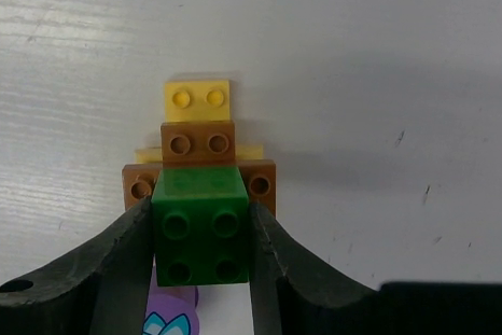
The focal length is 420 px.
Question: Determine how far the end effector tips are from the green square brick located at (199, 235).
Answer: 11 millimetres

